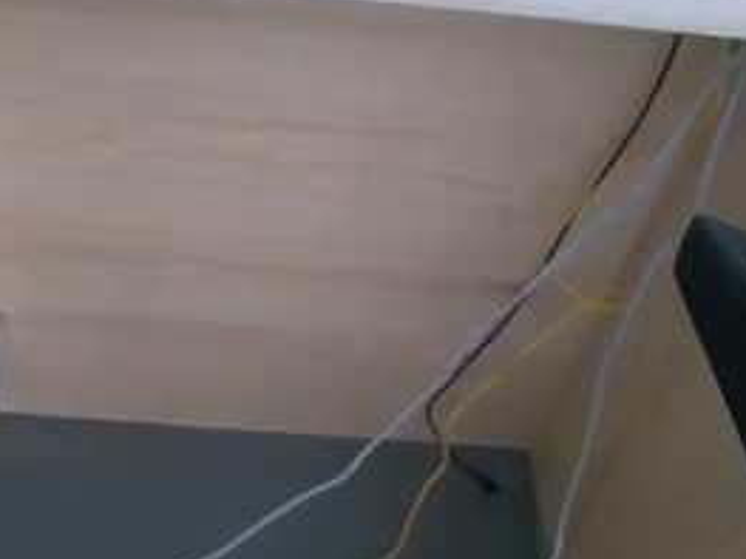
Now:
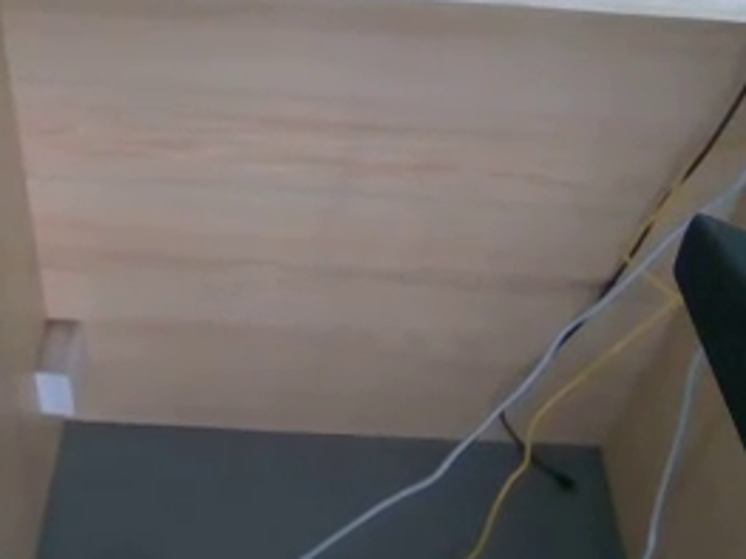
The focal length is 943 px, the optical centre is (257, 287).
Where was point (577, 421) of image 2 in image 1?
[502, 423]
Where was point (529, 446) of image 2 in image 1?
[447, 447]
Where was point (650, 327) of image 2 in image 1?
[563, 329]
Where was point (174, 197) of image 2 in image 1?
[88, 189]
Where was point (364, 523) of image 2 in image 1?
[285, 521]
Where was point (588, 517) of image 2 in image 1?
[509, 520]
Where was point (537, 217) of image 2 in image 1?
[452, 217]
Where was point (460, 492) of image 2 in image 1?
[383, 492]
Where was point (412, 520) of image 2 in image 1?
[333, 519]
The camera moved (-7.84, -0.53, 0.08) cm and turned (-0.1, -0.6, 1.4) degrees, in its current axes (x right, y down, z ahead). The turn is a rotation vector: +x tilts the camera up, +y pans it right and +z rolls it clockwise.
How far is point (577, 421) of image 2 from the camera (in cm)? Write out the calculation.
Match in image 1: (502, 423)
Lens distortion: small
Corrected for the turn = (502, 423) rotated by (0.1, 0.6, -1.4) degrees = (516, 416)
Disparity in x = 516 - 577 = -61 px
Pixels from centre = 516 - 257 = 259 px
Depth = (focal length * move right - pixels from centre * move ahead) / disparity = (943 * (-7.84) - 259 * 0.08) / (-61) = (-7393.12 - 20.72) / (-61) = -7413.84 / (-61) = 121.5 cm
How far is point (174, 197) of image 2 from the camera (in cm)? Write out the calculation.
Match in image 1: (88, 189)
Lens distortion: small
Corrected for the turn = (88, 189) rotated by (0.1, 0.6, -1.4) degrees = (96, 192)
Disparity in x = 96 - 174 = -78 px
Pixels from centre = 96 - 257 = -161 px
Depth = (focal length * move right - pixels from centre * move ahead) / disparity = (943 * (-7.84) - (-161) * 0.08) / (-78) = (-7393.12 - (-12.88)) / (-78) = -7380.24 / (-78) = 94.6 cm
